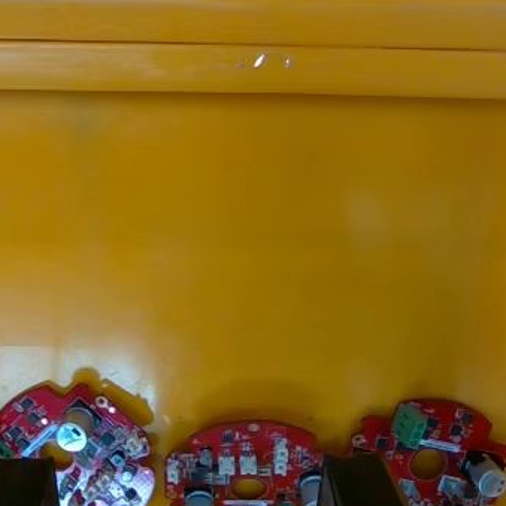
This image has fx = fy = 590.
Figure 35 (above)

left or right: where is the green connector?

right

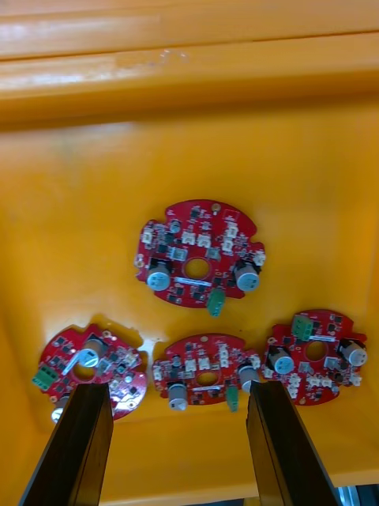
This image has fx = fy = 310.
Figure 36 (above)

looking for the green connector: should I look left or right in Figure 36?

left

